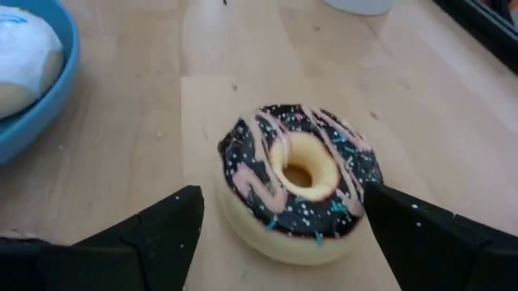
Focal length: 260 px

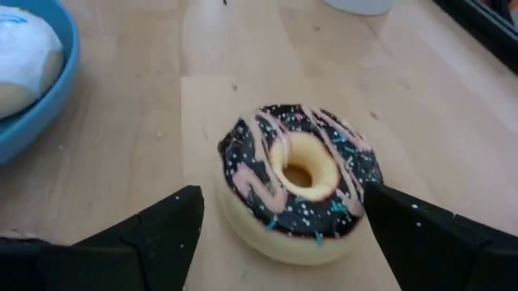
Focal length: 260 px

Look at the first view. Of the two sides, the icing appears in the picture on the left.
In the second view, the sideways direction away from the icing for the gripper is right.
